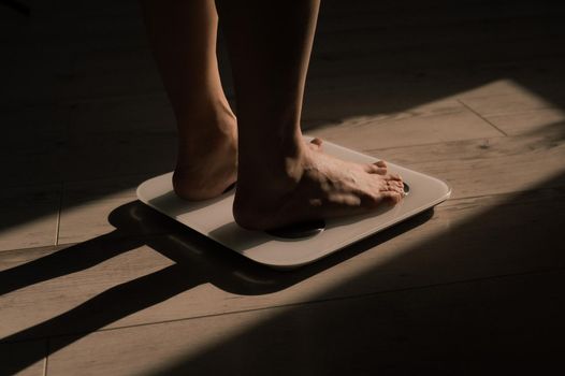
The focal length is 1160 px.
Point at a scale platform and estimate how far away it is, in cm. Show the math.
Pixel: (292, 237)
Edge pixels: (142, 201), (449, 194)
Apparent span = √((449 - 142)² + (201 - 194)²) = 307 px
True span ≈ 39.0 cm
Distance = focal length × true span / apparent span = 1160 × 39.0 / 307 = 147.4 cm
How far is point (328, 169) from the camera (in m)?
1.46
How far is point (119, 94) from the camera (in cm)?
209.6
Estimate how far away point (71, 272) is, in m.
1.42
